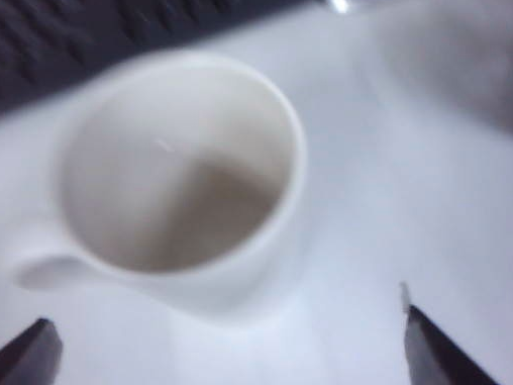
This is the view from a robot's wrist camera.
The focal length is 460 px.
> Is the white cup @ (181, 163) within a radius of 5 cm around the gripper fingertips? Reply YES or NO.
NO
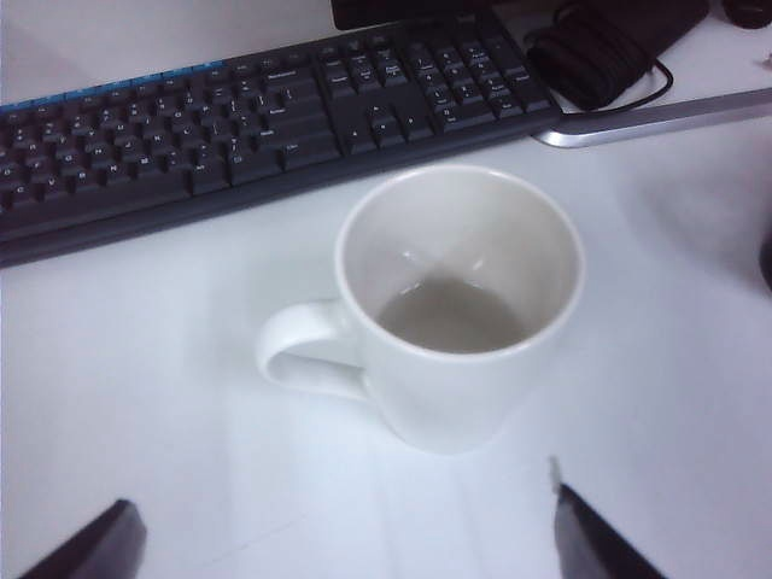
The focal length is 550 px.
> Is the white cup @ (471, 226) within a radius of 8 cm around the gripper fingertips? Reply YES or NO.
NO
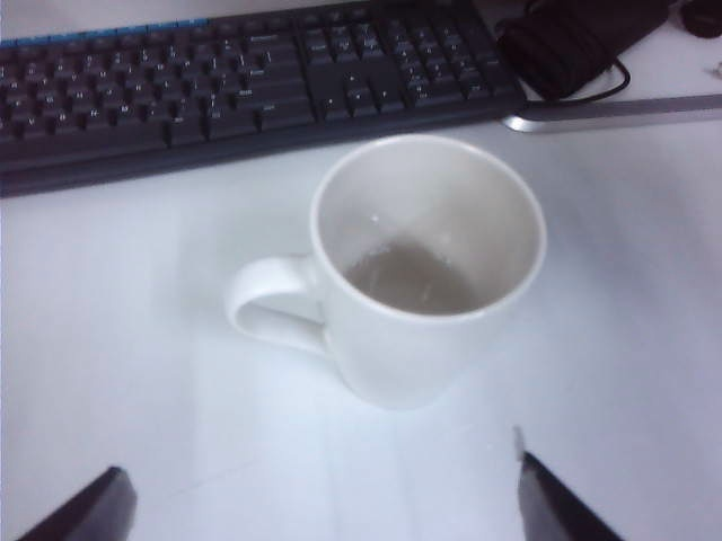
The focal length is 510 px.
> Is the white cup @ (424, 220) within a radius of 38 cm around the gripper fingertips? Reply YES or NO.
YES
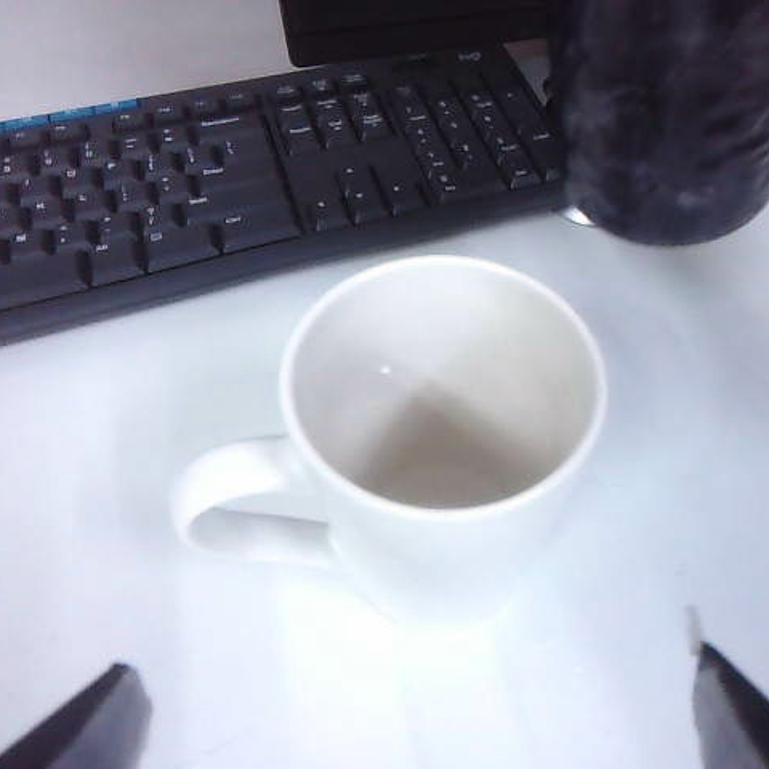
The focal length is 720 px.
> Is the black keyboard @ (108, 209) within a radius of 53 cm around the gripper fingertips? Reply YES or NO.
YES
